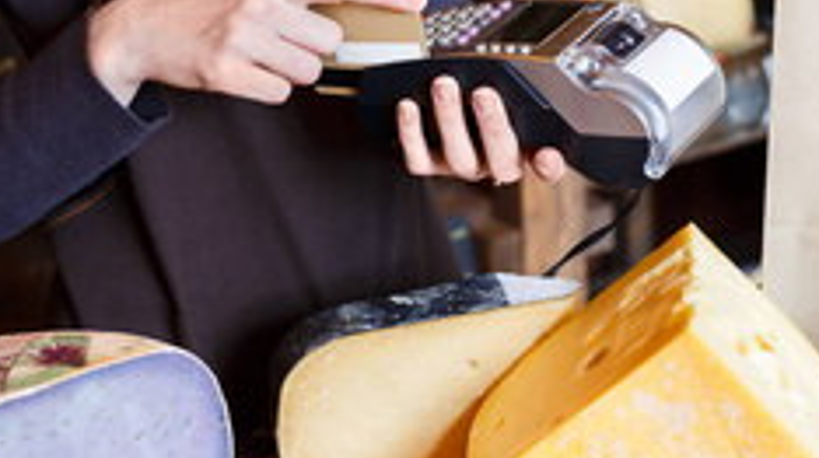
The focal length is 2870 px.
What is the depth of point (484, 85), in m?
1.823
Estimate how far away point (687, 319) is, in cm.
164.2
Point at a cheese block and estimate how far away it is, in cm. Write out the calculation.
Position in the image: (404, 379)
Opposite edges: (281, 456), (572, 281)
Span in pixels = √((572 − 281)² + (456 − 281)²) = 340 px
Actual span ≈ 20.9 cm
Depth = focal length × actual span / span in pixels = 2870 × 20.9 / 340 = 176.4 cm
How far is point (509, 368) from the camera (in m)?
1.779
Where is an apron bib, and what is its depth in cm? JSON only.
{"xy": [232, 159], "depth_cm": 202.8}
